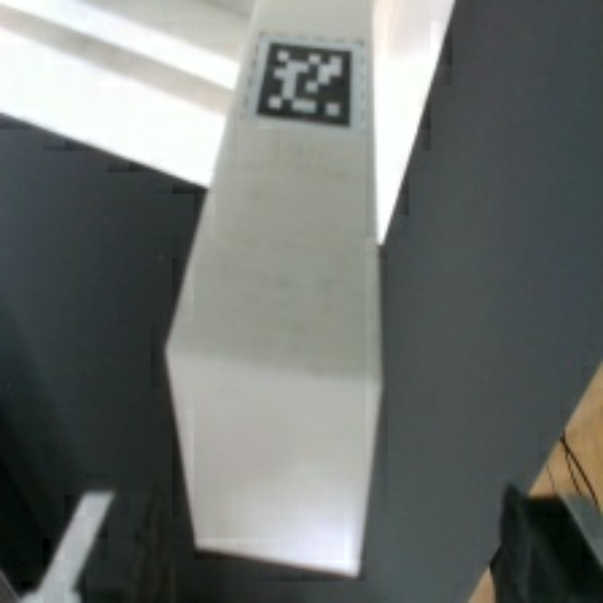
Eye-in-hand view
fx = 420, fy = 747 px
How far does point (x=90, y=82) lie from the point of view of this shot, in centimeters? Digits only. 15.9
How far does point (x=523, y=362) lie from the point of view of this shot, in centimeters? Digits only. 26.7
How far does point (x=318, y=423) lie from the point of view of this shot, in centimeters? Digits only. 6.3
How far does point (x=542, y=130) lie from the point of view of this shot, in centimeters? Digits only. 20.7
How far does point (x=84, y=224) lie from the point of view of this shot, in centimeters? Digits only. 21.4
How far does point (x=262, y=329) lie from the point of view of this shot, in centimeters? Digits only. 6.3
